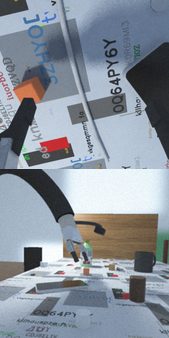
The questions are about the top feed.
lateral correction for the block:
left
